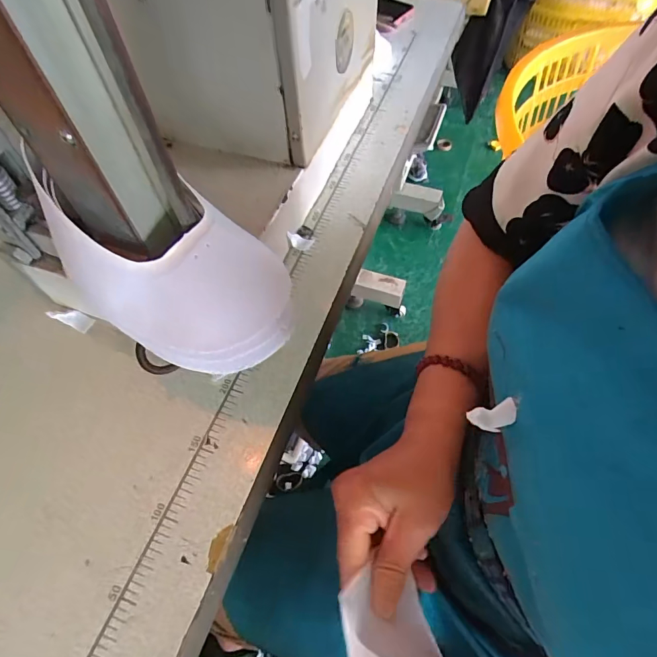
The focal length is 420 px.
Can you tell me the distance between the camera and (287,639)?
1.260 feet

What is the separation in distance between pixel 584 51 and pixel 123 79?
66.8 centimetres

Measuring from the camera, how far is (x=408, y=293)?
4.116 ft

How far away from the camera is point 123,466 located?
0.31 meters

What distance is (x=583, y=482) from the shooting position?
17.6 cm

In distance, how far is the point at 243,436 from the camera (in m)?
0.32

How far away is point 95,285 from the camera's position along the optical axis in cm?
25.7

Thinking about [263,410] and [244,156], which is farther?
[244,156]

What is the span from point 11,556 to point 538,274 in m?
0.37

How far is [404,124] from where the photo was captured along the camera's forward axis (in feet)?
1.67

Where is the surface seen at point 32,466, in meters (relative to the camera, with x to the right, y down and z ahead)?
(-0.218, 0.102, 0.312)

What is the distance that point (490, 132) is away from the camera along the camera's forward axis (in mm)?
1585

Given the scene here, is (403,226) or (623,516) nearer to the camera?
(623,516)

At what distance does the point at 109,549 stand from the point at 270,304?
0.20 metres

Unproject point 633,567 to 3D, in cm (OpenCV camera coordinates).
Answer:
(11.1, 8.7, 15.4)

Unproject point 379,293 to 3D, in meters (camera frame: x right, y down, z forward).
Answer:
(0.140, -0.096, 1.151)

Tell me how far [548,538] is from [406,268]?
1.15 metres

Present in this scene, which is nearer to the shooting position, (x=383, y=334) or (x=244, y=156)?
(x=244, y=156)

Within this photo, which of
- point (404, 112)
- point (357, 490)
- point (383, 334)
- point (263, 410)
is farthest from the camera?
point (383, 334)

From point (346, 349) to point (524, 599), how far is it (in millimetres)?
1027

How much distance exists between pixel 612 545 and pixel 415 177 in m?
1.45

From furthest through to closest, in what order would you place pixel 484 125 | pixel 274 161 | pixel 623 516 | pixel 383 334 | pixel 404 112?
1. pixel 484 125
2. pixel 383 334
3. pixel 404 112
4. pixel 274 161
5. pixel 623 516

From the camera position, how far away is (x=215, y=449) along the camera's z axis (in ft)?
1.03
